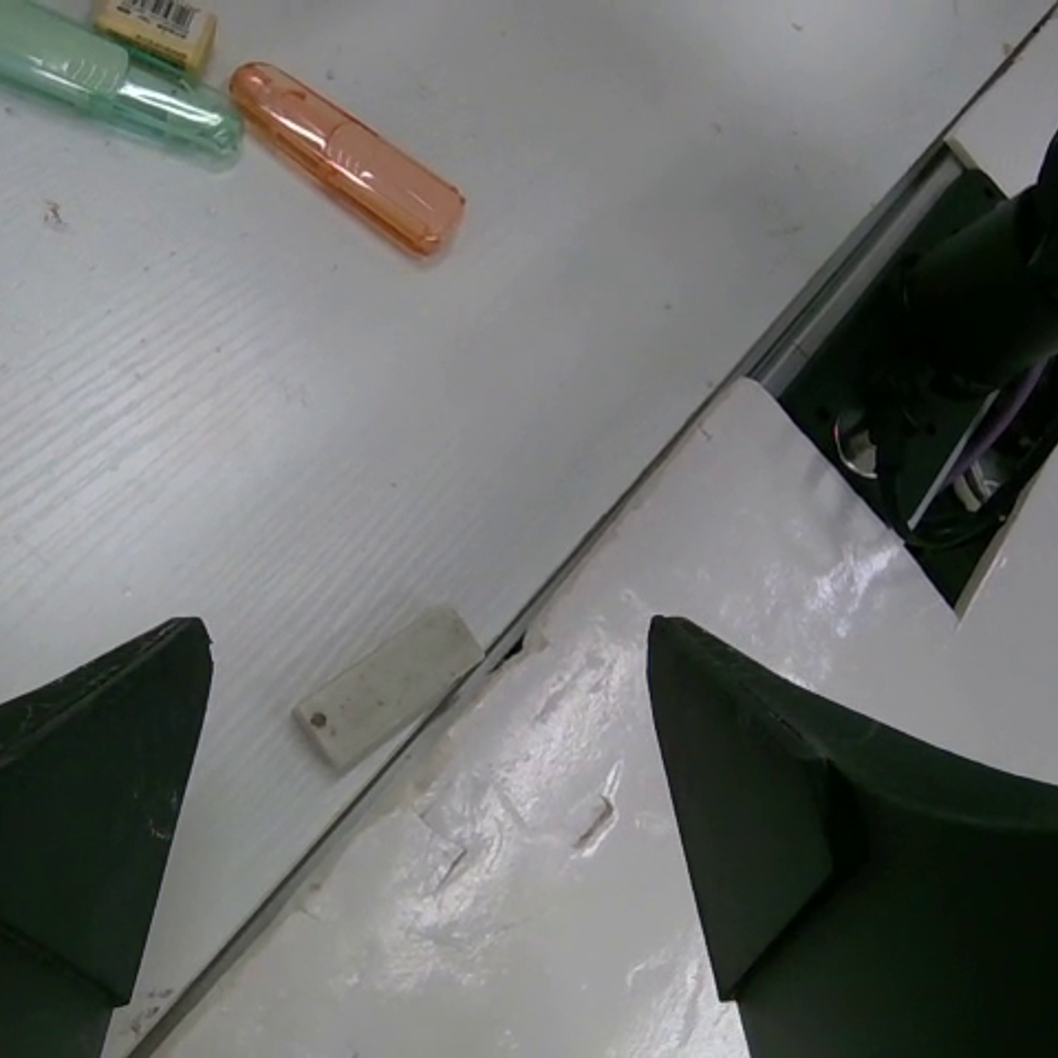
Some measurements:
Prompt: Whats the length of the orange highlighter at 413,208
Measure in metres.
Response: around 0.084 m

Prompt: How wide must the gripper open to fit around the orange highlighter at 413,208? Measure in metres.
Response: Best guess: 0.023 m.

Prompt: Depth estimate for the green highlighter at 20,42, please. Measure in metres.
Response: It's about 0.246 m away.

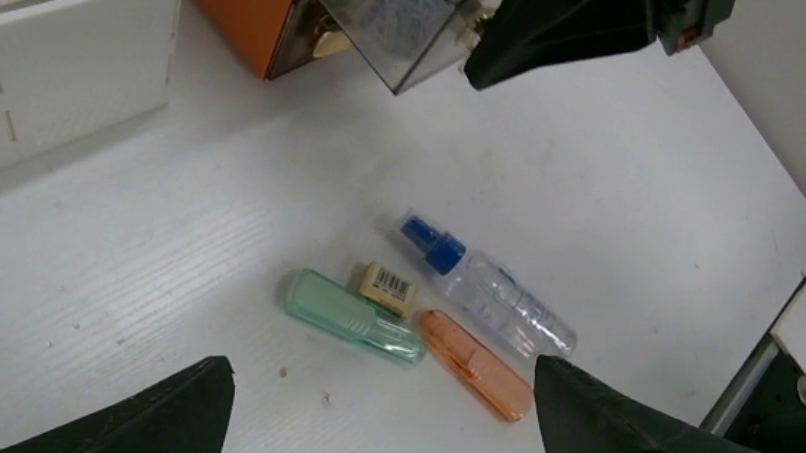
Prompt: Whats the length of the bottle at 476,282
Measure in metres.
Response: around 0.135 m

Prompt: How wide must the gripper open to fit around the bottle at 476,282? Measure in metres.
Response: Best guess: 0.035 m.

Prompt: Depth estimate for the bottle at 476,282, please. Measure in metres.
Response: It's about 0.348 m away.

